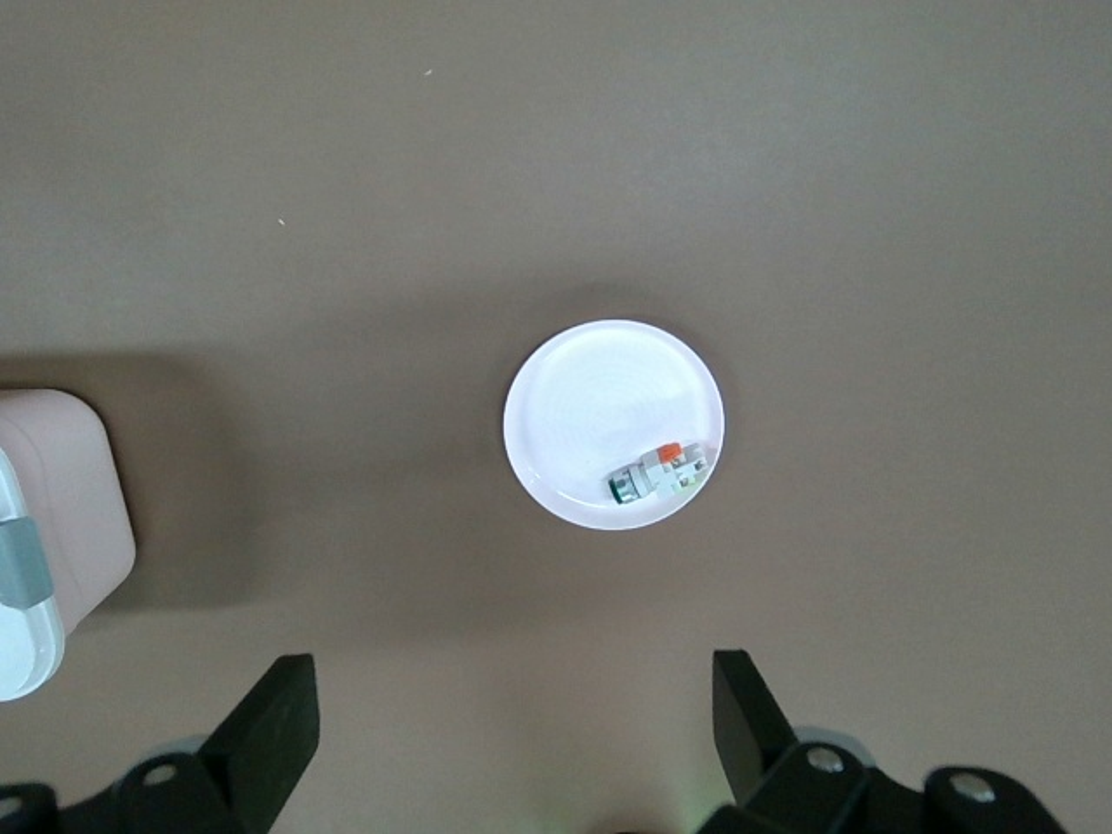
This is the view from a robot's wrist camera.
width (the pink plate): 187 mm
